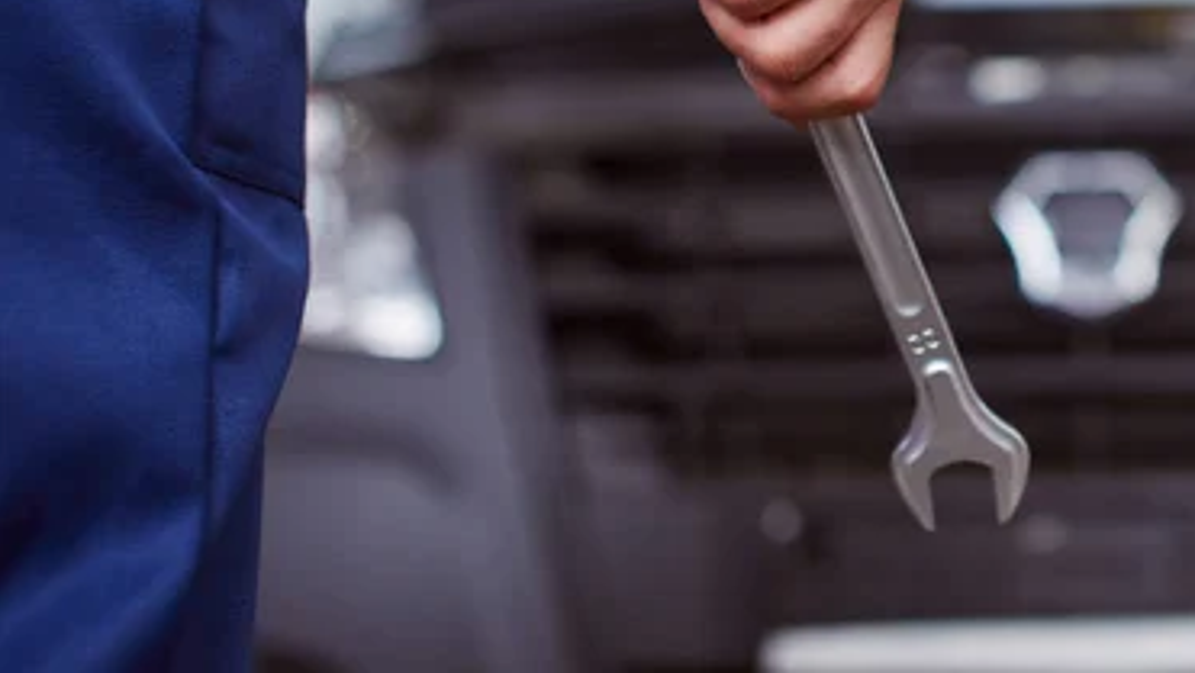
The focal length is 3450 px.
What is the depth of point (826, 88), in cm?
192.7
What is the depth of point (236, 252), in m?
1.86
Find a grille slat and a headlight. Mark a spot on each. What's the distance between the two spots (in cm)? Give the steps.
Grille slat: at (1170, 378), depth: about 272.5 cm
Headlight: at (362, 252), depth: about 274.5 cm
Difference in the image plane: about 65.0 cm
Depth difference = 274.5 - 272.5 = 2.0 cm
Distance = sqrt(difference in the image plane^2 + depth difference^2) = sqrt(65.0^2 + 2.0^2) = 65.0 cm
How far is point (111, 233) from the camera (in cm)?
181.6
